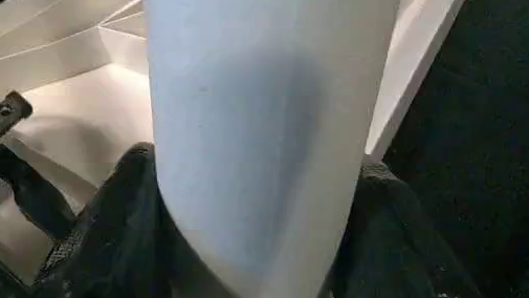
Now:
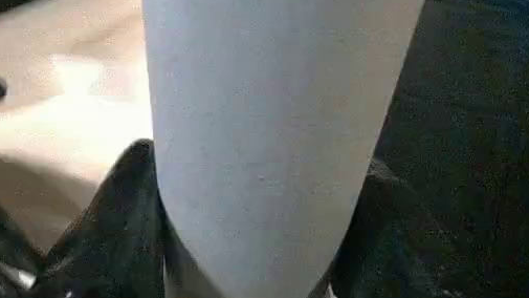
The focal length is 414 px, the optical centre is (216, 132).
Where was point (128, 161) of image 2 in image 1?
on the gripper
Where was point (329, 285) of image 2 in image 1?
on the gripper
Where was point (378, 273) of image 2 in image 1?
on the gripper
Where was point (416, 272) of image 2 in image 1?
on the gripper
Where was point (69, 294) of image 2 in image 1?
on the gripper
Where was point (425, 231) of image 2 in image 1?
on the gripper
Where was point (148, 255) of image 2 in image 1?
on the gripper
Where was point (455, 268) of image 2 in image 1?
on the gripper
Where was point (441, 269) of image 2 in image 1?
on the gripper
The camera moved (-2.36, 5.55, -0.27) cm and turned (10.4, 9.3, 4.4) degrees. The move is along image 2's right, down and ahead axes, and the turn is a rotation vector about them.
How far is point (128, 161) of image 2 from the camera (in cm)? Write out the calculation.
Same point in image 1: it moves with the camera, so can't triangulate
Estimated depth ~ 7.7 cm
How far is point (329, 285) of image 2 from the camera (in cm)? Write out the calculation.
Same point in image 1: it moves with the camera, so can't triangulate
Estimated depth ~ 8.2 cm
